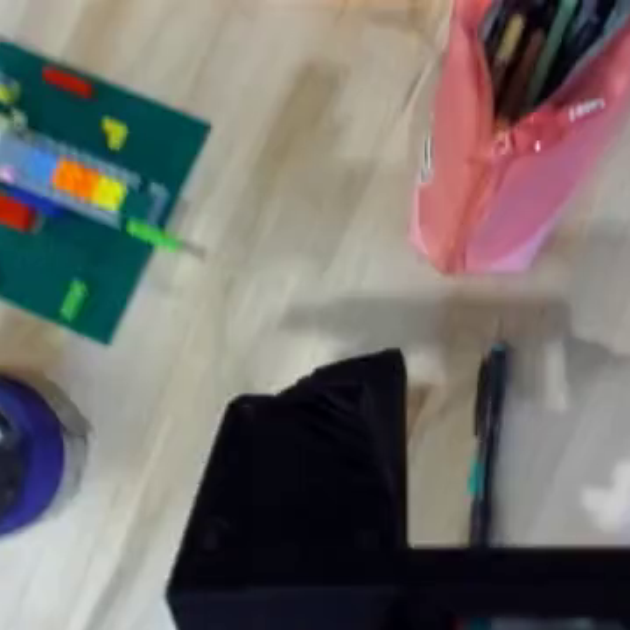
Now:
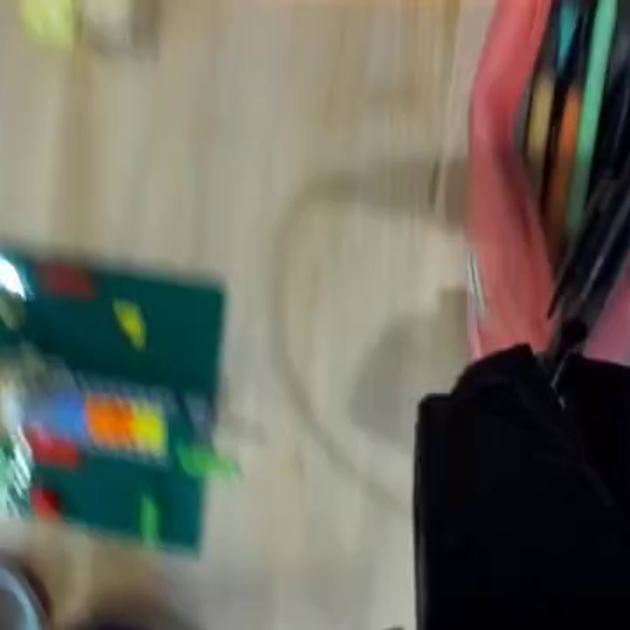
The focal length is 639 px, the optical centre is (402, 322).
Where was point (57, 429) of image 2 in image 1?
[23, 171]
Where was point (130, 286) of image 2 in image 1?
[125, 101]
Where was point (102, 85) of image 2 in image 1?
out of view
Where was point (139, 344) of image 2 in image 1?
[115, 146]
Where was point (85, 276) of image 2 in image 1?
[86, 79]
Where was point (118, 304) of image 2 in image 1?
[109, 110]
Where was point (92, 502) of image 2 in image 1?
[21, 281]
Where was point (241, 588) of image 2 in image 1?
[137, 394]
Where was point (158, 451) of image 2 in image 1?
[111, 215]
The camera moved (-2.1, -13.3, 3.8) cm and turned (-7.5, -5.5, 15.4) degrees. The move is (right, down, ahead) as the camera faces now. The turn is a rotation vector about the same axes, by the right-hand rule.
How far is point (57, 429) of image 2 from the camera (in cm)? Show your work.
Same point in image 1: (23, 171)
Lens distortion: small
Corrected for the turn = (23, 171) rotated by (7.5, 5.5, -15.4) degrees = (56, 189)
Disparity in y = 189 - 429 = -240 px
Pixels from centre = 189 - 322 = -133 px
Depth = (focal length · move down - pixels from centre · move ahead) / disparity = (639 · (-13.3) - (-133) · 3.8) / (-240) = (-8498.7 - (-505.4)) / (-240) = -7993.3 / (-240) = 33.3 cm
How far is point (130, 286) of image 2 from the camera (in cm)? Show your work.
Same point in image 1: (125, 101)
Lens distortion: small
Corrected for the turn = (125, 101) rotated by (7.5, 5.5, -15.4) degrees = (124, 91)
Disparity in y = 91 - 286 = -195 px
Pixels from centre = 91 - 322 = -231 px
Depth = (focal length · move down - pixels from centre · move ahead) / disparity = (639 · (-13.3) - (-231) · 3.8) / (-195) = (-8498.7 - (-877.8)) / (-195) = -7620.9 / (-195) = 39.1 cm
